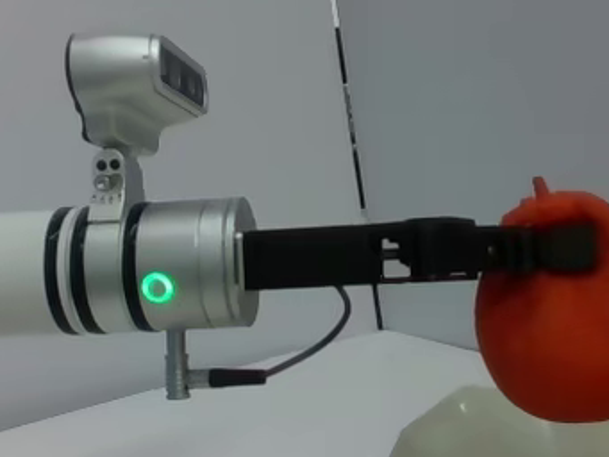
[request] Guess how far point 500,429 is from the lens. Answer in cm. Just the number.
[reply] 56.8
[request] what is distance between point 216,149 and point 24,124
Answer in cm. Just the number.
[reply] 16.3
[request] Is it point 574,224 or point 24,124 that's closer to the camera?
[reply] point 574,224
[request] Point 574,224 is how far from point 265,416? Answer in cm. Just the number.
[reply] 39.5
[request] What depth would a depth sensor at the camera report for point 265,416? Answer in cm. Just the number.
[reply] 78.9
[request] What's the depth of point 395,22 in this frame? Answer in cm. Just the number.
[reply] 87.8
